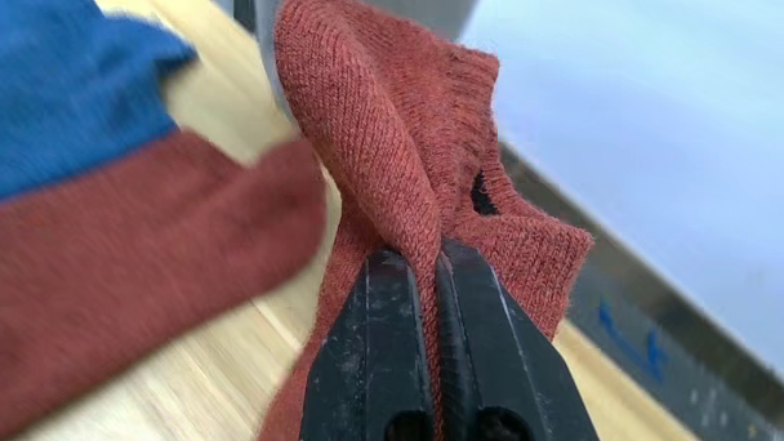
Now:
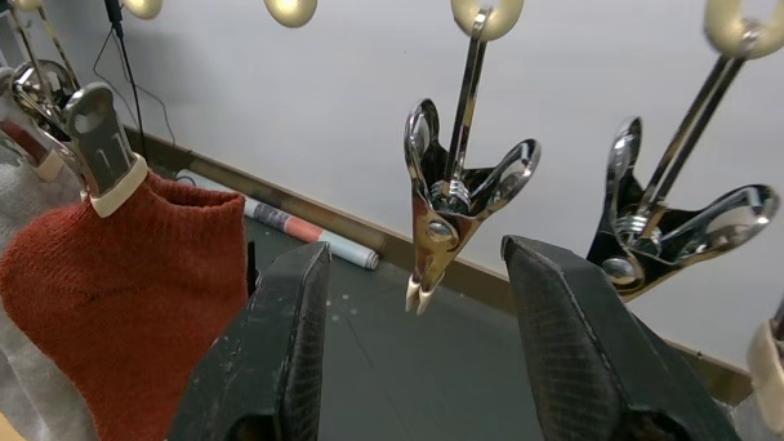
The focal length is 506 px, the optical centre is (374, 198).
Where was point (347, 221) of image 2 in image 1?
hidden
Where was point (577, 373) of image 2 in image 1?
on the gripper
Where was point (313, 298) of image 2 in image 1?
on the gripper
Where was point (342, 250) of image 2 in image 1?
hidden
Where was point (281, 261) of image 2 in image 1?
on the gripper
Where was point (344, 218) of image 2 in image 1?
hidden
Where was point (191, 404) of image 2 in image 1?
on the gripper
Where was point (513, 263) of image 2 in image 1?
on the gripper
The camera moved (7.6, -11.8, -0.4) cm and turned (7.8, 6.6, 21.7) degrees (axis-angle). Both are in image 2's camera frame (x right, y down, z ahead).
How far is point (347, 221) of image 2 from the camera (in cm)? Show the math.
Same point in image 1: hidden, so can't triangulate
Estimated depth ≈ 128.4 cm
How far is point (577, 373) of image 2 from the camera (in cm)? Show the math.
Same point in image 1: it moves with the camera, so can't triangulate
Estimated depth ≈ 6.9 cm
